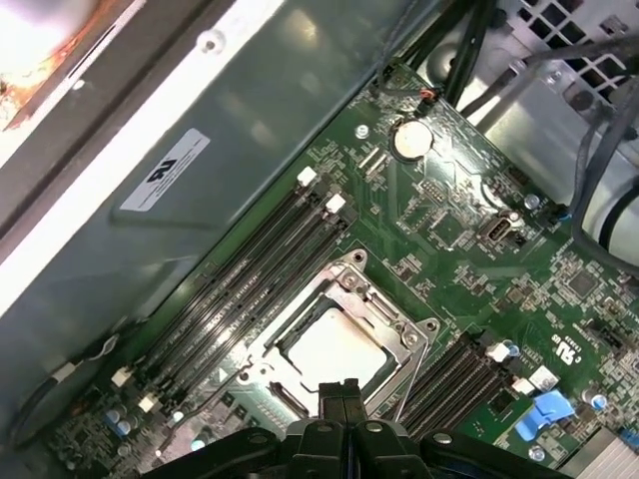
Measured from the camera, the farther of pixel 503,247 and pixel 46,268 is pixel 503,247.
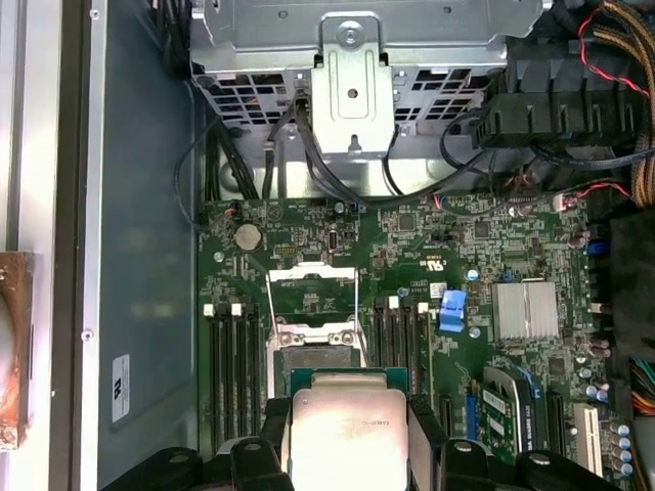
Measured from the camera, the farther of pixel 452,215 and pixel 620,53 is pixel 452,215.
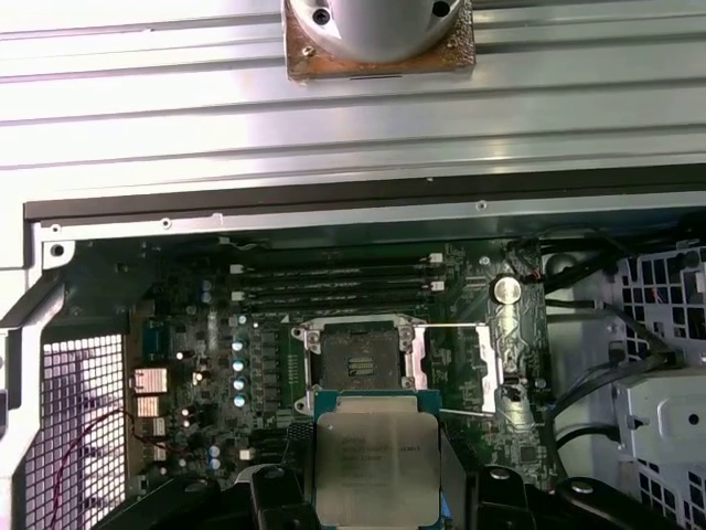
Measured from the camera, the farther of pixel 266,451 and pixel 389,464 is pixel 266,451.
